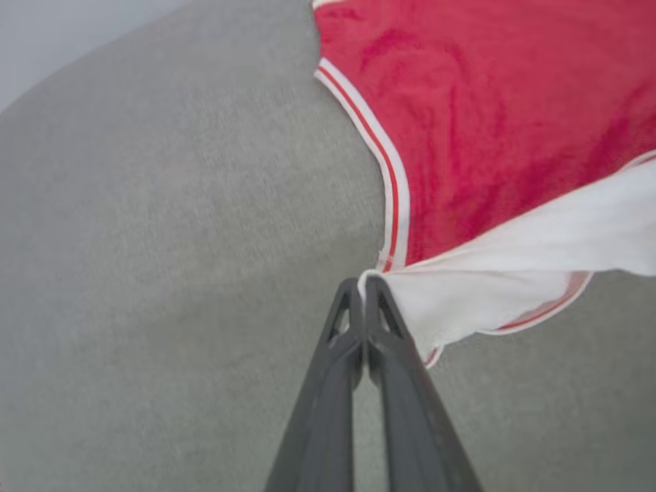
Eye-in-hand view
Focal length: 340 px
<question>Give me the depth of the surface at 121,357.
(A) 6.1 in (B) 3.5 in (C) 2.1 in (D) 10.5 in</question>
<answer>(D) 10.5 in</answer>
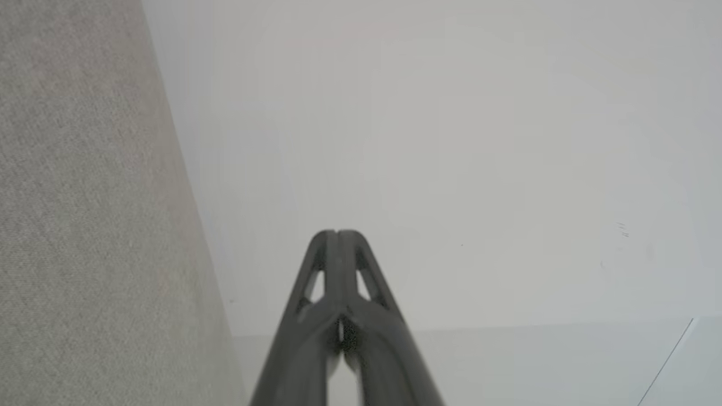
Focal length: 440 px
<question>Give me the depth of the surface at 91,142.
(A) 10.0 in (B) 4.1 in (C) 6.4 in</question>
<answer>(A) 10.0 in</answer>
